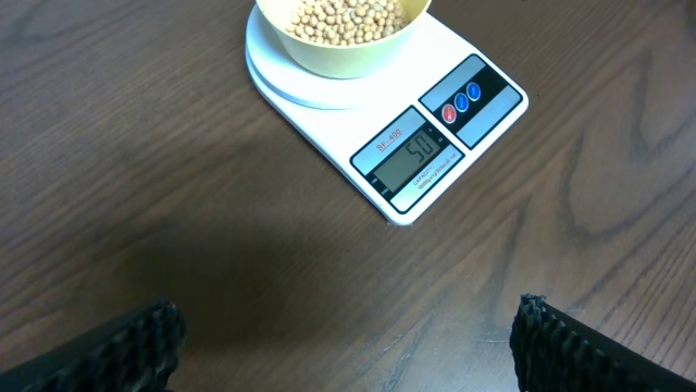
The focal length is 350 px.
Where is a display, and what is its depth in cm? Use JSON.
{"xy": [407, 161], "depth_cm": 25.1}
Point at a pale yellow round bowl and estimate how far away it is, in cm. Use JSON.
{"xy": [334, 61], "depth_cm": 22.4}
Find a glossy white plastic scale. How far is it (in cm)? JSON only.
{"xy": [339, 110], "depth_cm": 26.0}
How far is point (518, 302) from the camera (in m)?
0.232
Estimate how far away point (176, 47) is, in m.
0.315
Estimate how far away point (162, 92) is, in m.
0.297
